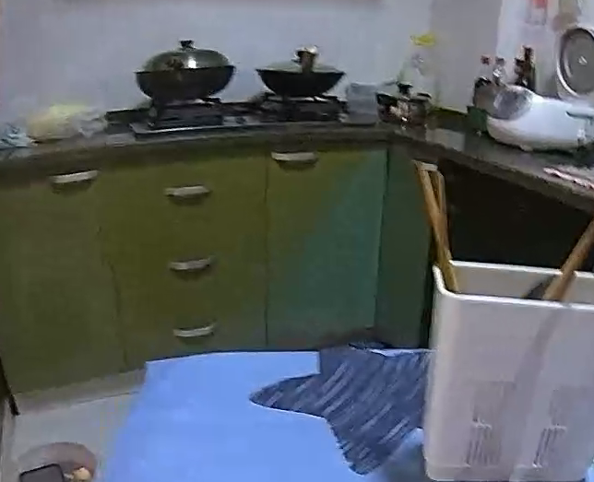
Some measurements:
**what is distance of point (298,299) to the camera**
6.2ft.

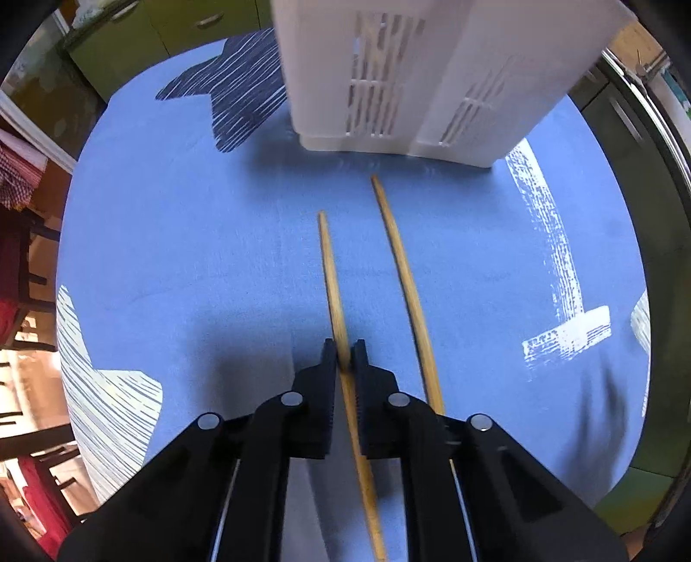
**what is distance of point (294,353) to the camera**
0.4ft.

